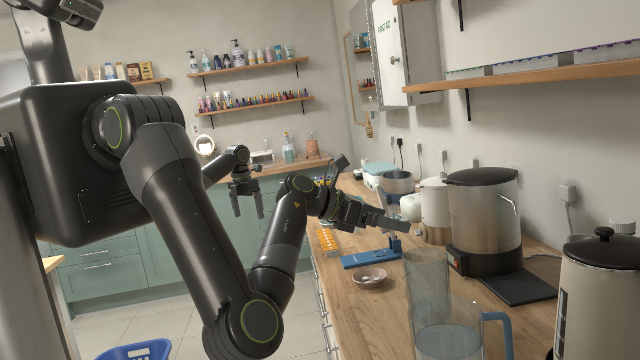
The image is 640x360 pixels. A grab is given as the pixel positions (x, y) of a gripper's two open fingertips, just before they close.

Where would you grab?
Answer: [[356, 290], [388, 283]]

